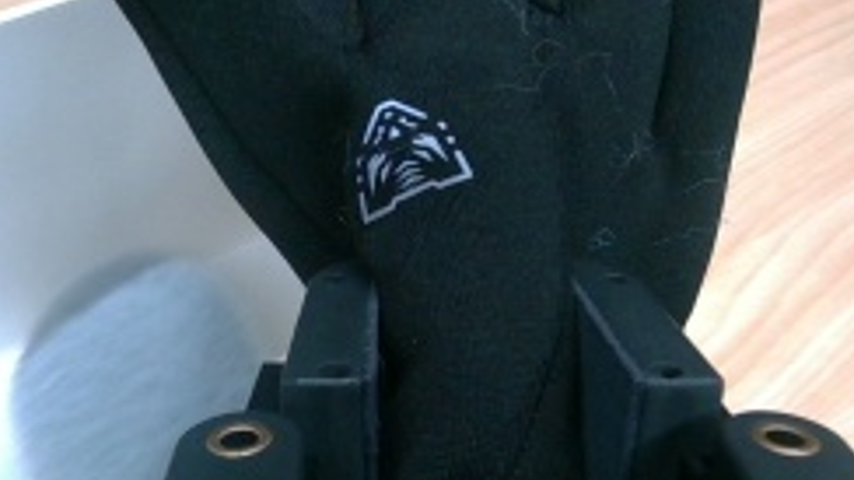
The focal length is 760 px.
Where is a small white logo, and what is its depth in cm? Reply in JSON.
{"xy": [407, 162], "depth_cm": 10.4}
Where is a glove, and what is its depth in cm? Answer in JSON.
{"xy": [456, 82], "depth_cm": 10.8}
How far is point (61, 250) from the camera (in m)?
0.27
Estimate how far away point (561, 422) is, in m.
0.10
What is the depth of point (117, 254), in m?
0.28
